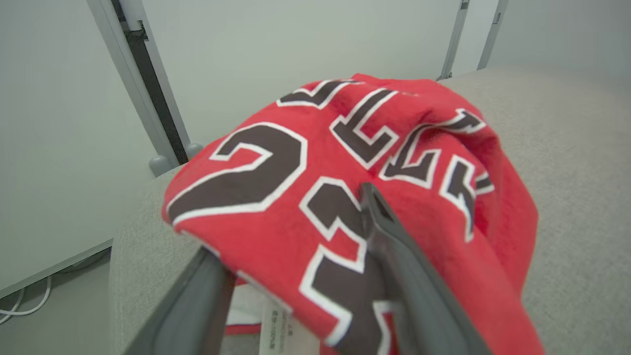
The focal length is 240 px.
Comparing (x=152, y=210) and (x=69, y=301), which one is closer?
(x=152, y=210)

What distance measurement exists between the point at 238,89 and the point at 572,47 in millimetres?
914

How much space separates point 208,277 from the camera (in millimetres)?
65

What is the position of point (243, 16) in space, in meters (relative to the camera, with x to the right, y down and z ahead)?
(-0.141, -0.321, 0.479)

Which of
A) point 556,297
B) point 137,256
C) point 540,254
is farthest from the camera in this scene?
point 137,256

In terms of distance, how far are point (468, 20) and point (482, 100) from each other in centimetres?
63.1

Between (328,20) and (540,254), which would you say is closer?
(540,254)

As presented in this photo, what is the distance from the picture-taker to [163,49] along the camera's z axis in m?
0.436

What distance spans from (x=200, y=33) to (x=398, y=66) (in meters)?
0.613

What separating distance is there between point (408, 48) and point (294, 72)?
1.404 feet

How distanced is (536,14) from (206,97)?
37.53 inches

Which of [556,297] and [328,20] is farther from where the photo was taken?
[328,20]

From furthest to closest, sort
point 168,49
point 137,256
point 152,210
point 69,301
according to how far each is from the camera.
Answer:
point 69,301 > point 168,49 > point 152,210 > point 137,256

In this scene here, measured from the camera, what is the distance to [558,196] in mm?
220

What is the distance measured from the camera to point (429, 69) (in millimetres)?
900

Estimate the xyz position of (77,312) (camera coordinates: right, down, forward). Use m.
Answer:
(-0.536, 0.312, 0.515)

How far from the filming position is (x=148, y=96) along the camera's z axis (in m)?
0.461

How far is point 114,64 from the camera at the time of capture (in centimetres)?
40.5

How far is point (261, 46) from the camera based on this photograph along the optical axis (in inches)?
20.90

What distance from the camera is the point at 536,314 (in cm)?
14.5

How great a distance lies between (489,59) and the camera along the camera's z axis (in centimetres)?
82.1

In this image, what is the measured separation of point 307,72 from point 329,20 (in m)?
0.129

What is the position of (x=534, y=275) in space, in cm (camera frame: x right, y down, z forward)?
(15.7, 7.1, 16.4)
